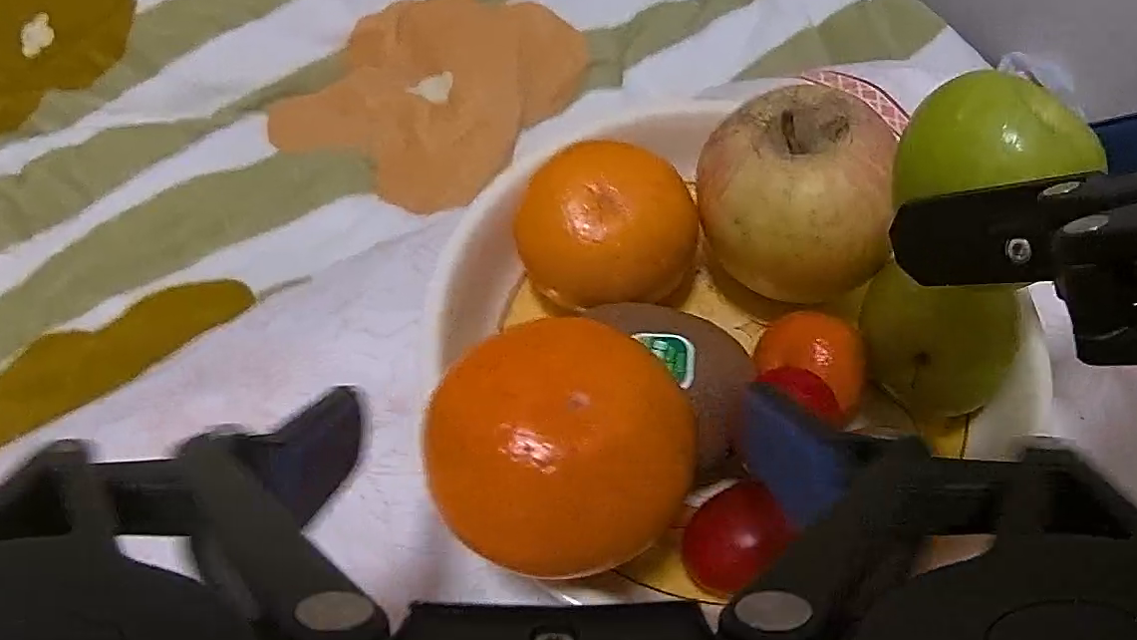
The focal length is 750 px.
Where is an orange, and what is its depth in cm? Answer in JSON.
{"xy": [557, 434], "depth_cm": 14.6}
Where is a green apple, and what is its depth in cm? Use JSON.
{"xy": [940, 348], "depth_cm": 19.3}
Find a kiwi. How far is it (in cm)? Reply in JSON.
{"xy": [712, 371], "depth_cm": 19.4}
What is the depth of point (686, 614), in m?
0.06
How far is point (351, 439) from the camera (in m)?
0.13
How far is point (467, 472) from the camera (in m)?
0.15
